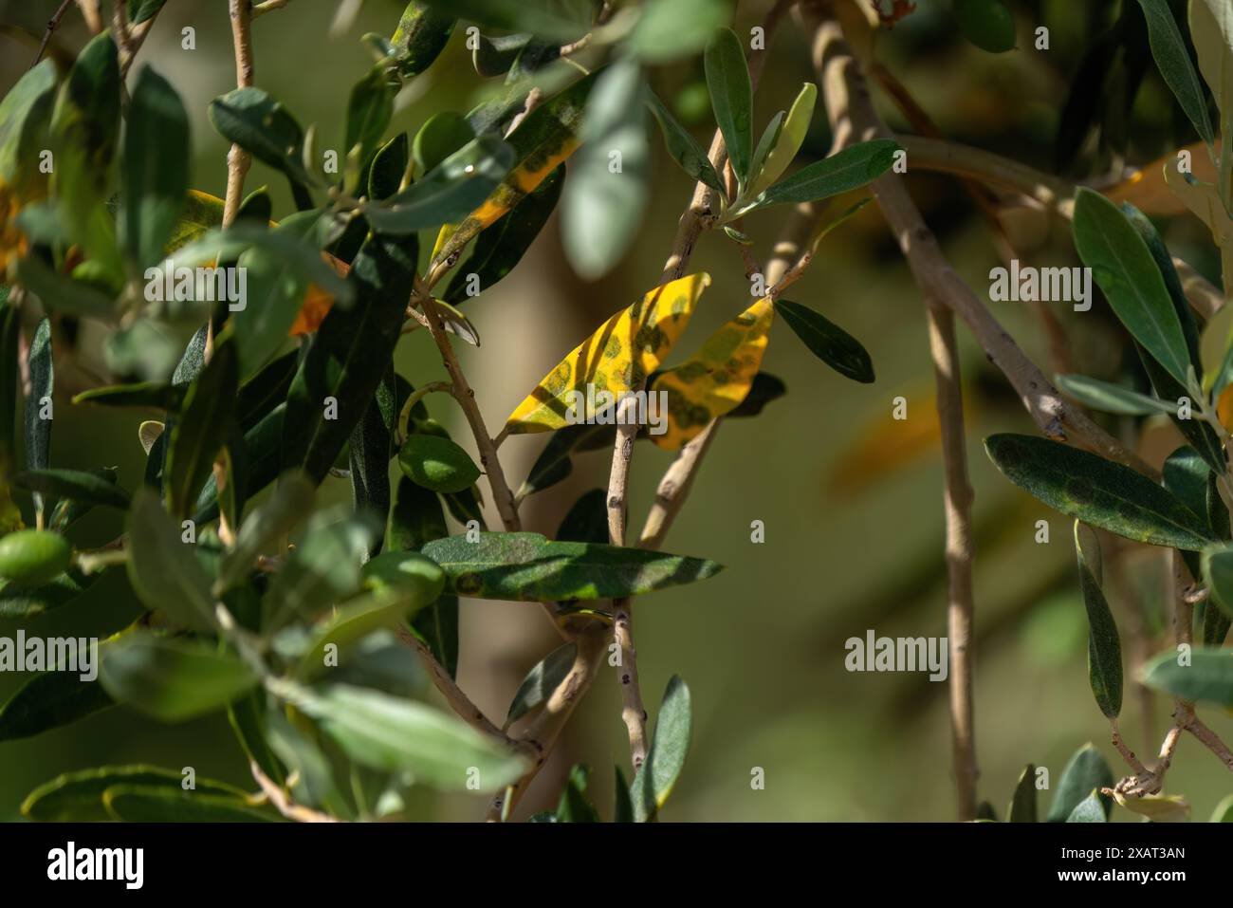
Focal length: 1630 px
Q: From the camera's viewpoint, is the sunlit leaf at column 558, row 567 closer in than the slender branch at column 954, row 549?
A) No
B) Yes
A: B) Yes
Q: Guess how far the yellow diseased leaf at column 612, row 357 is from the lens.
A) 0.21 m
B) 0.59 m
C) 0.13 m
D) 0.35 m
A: D) 0.35 m
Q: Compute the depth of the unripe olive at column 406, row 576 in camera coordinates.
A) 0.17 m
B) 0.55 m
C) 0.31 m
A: C) 0.31 m
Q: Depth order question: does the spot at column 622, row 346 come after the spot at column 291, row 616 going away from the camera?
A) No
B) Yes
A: B) Yes
